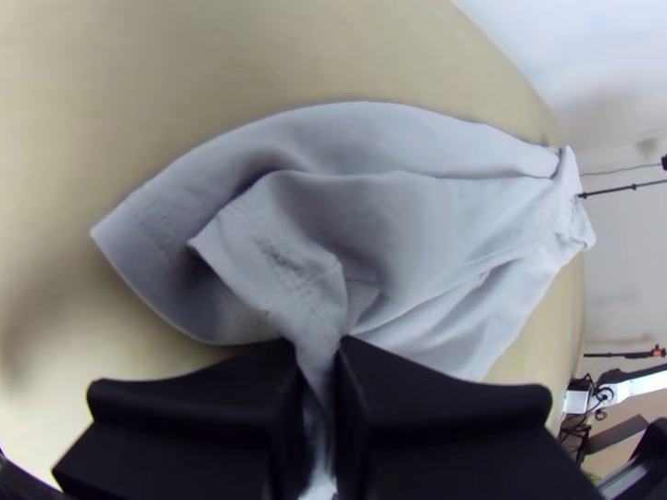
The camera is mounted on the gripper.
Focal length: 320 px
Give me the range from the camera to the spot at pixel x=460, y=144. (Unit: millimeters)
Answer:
197 millimeters
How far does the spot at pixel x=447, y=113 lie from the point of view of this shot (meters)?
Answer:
0.212 meters
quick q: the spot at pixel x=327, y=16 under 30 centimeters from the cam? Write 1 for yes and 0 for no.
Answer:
1
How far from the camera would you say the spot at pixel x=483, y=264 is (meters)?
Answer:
0.191 meters
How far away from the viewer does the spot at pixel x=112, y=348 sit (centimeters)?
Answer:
7.4 centimeters
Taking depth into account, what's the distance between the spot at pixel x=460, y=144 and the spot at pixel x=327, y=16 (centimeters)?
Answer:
11.9 centimeters
